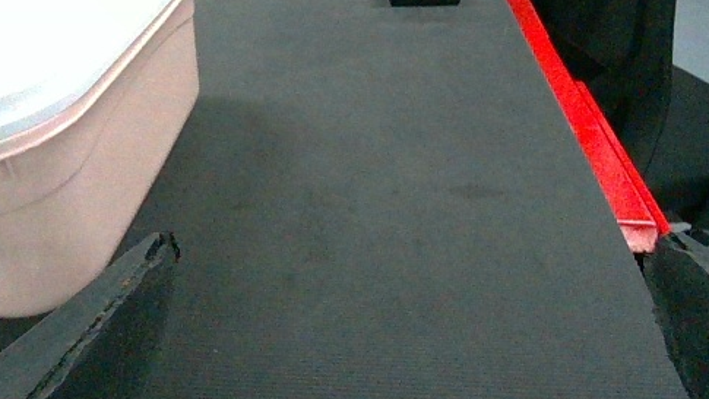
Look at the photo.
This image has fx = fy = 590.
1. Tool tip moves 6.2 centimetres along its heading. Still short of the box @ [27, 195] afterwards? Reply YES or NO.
YES.
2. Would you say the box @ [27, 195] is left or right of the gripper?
Left.
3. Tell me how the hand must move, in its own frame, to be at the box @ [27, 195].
17.2 centimetres to the left / 10.5 centimetres down / 14.9 centimetres forward.
